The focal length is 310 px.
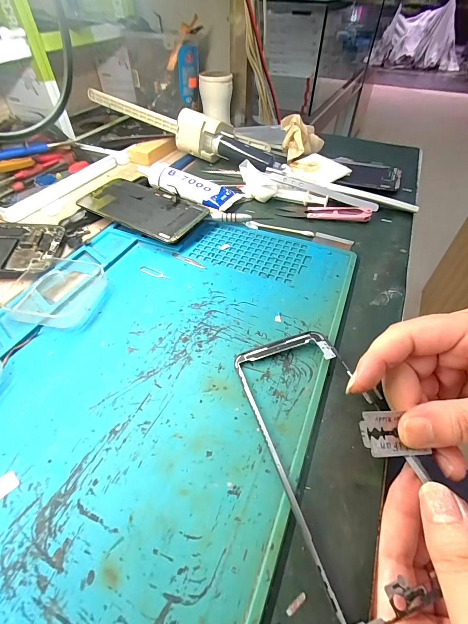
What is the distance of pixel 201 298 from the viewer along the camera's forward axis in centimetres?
25.6

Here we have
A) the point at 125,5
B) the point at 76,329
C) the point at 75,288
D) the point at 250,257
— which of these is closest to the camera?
the point at 76,329

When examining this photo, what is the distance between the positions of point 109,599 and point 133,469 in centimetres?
5.1

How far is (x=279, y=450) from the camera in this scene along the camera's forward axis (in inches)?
6.81

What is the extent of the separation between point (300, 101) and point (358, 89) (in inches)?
35.21

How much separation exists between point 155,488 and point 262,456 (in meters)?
0.06

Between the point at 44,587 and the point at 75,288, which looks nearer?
the point at 44,587

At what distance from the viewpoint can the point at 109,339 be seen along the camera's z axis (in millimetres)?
226

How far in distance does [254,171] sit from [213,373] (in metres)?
0.27

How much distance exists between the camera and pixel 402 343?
0.17m

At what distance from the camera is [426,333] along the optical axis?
0.17 meters

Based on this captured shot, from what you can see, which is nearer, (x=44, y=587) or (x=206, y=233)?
(x=44, y=587)

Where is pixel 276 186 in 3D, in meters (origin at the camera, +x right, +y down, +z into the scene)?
(0.050, -0.147, 0.361)

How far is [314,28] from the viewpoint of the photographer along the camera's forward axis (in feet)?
3.03

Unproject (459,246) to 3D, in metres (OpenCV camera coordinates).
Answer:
(0.760, -0.222, 1.035)

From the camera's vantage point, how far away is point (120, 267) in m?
0.28

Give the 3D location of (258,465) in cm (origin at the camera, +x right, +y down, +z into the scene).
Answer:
(1.3, 8.4, 16.8)

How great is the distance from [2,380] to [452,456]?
27.1 cm

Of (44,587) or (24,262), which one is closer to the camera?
(44,587)

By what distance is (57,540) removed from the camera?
0.14 meters

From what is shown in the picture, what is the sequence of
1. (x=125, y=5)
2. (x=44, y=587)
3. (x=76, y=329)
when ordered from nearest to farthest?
(x=44, y=587), (x=76, y=329), (x=125, y=5)

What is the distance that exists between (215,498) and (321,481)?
5.7cm

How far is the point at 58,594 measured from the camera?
0.431ft
